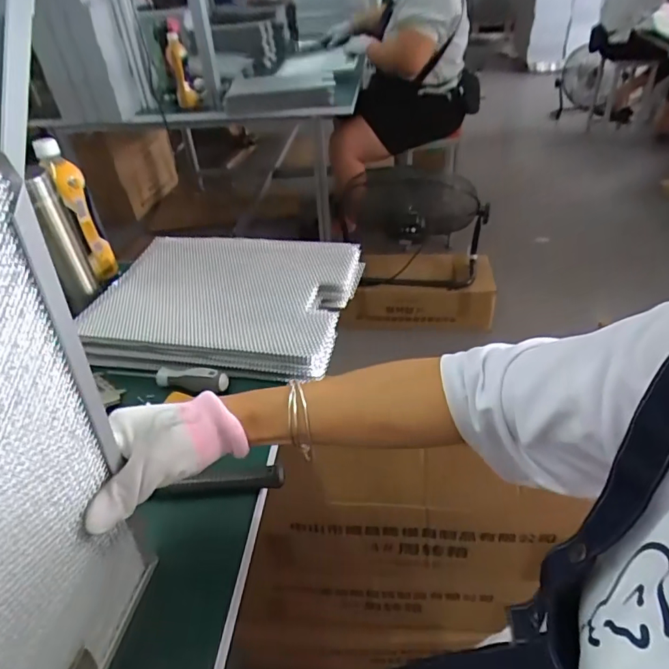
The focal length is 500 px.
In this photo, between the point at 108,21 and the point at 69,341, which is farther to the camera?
the point at 108,21

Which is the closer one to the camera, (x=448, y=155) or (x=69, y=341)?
(x=69, y=341)

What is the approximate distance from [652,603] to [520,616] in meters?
0.17

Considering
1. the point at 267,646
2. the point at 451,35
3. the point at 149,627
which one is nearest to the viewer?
the point at 149,627

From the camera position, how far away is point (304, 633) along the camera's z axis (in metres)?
0.87

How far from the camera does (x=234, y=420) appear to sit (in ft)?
1.18

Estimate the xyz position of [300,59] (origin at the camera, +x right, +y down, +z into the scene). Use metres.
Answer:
(-0.160, -1.297, 2.338)

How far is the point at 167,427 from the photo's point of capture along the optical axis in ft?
1.11

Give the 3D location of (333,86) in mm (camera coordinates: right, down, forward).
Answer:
(-3, -767, 1530)

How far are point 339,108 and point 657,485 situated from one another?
4.847 feet

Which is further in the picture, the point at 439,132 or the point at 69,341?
the point at 439,132

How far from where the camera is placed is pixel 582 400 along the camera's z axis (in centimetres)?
28.7

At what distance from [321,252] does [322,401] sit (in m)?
0.42

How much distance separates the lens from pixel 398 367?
1.289ft

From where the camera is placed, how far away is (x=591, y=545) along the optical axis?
11.87 inches

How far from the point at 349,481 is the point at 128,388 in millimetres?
295

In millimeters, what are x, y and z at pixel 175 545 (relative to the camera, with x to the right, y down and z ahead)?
(-145, 191, 449)

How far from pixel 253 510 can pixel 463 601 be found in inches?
19.56

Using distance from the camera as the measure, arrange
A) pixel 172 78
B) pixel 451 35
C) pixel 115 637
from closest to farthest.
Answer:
pixel 115 637 < pixel 172 78 < pixel 451 35

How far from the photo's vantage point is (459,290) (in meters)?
1.72

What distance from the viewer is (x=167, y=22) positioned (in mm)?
1493

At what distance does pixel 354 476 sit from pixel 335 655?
0.50 meters

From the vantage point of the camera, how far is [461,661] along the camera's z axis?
472 mm
